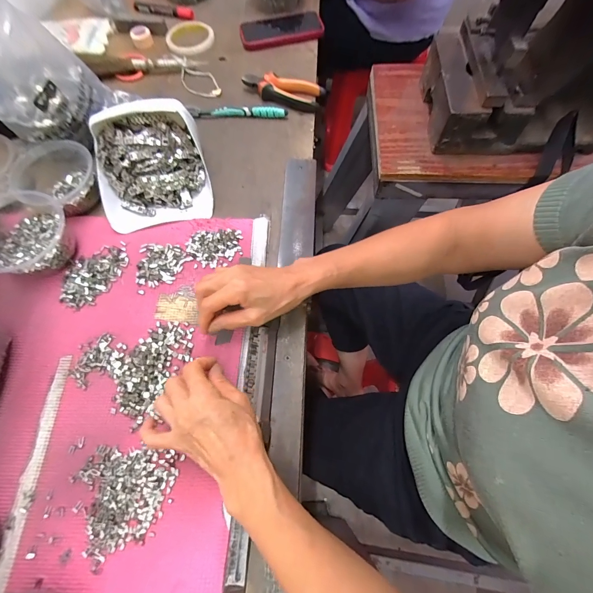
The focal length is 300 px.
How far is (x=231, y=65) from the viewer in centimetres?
59.6

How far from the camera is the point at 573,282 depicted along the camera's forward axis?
0.230 meters

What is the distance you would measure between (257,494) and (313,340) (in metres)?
0.799

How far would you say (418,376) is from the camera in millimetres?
449

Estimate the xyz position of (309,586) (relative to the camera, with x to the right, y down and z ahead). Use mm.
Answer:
(10, 226, 237)

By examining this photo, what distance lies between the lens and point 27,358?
1.242 feet

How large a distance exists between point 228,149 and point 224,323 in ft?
1.046

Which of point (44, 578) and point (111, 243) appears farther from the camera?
point (111, 243)

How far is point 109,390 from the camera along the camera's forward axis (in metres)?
0.359

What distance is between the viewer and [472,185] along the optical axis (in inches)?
21.51

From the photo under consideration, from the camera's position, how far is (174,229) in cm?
44.5

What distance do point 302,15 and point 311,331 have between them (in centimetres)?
86.1

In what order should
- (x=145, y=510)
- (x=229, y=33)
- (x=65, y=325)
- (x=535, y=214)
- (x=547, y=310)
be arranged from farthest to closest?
(x=229, y=33) → (x=65, y=325) → (x=145, y=510) → (x=535, y=214) → (x=547, y=310)

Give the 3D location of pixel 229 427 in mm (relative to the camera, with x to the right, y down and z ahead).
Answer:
(-62, 120, 279)

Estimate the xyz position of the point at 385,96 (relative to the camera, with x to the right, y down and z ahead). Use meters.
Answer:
(0.178, -0.399, 0.604)

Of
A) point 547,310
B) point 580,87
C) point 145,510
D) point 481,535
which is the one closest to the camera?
point 547,310

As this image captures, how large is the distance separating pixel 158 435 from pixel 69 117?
0.473 m

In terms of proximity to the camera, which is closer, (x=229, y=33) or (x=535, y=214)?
(x=535, y=214)

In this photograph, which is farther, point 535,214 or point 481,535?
point 481,535

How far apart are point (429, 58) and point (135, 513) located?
2.684ft

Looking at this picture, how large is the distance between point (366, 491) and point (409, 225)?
42.2 centimetres

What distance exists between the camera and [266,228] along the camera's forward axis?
445mm

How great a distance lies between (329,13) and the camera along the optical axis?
0.909m
